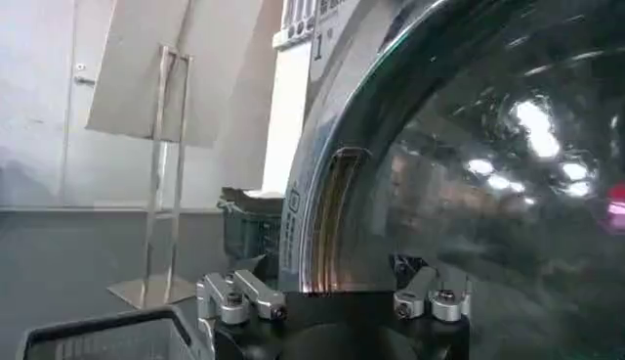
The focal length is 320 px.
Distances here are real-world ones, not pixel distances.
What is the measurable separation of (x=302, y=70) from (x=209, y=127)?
64.8 cm

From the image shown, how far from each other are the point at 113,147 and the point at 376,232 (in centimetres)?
314.5

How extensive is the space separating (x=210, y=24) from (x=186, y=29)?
0.363 feet

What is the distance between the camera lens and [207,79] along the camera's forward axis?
4.625 ft

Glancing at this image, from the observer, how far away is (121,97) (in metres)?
1.187

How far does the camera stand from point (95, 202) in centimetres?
282.9

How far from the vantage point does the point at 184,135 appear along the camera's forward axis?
1.377 meters

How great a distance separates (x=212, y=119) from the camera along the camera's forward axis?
1.504 metres

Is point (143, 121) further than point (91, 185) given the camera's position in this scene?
No

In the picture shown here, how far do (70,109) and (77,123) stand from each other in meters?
0.123

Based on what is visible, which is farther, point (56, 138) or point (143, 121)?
point (56, 138)

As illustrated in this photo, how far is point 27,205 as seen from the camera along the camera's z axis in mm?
2548

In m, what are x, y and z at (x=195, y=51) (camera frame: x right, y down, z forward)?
(-0.495, -0.553, 1.321)

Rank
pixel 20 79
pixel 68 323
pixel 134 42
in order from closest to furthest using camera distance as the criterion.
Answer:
pixel 68 323 → pixel 134 42 → pixel 20 79

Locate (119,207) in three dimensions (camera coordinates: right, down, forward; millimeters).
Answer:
(-1798, 196, 2935)

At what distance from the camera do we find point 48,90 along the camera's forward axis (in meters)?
2.525

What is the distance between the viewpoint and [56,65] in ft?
8.275
